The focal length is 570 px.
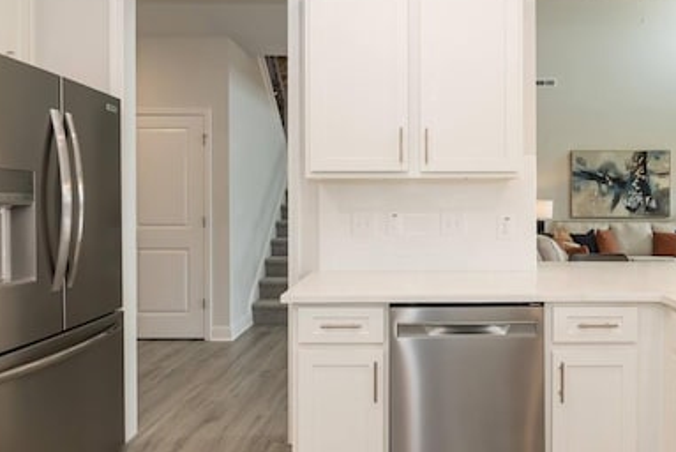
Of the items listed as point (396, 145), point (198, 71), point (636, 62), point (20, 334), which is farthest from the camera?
point (636, 62)

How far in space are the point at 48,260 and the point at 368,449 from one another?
1408 mm

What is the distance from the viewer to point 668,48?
805 centimetres

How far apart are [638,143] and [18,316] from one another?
8319mm

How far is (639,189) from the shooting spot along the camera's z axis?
800cm

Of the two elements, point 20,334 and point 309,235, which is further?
point 309,235

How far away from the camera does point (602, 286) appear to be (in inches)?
89.7

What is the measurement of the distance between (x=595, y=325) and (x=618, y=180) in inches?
267

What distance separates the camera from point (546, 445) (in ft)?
7.23

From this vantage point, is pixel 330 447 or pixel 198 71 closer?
pixel 330 447

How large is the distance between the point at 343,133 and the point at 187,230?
308 centimetres

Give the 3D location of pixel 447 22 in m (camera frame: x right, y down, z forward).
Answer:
(0.49, -0.92, 2.51)

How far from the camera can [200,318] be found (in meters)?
5.33

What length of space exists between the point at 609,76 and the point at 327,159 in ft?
23.7

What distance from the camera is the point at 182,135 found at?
211 inches

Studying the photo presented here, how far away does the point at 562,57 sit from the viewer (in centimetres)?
833

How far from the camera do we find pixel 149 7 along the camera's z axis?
14.9 ft

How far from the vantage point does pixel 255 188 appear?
6.24 m

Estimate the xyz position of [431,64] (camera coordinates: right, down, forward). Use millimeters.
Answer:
(424, -725, 2524)

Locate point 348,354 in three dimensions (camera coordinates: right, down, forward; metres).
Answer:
(0.05, 0.50, 2.27)

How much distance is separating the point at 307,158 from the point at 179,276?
3.08 m

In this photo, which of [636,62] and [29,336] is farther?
[636,62]

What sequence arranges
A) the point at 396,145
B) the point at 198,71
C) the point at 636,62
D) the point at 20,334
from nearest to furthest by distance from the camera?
the point at 20,334 → the point at 396,145 → the point at 198,71 → the point at 636,62
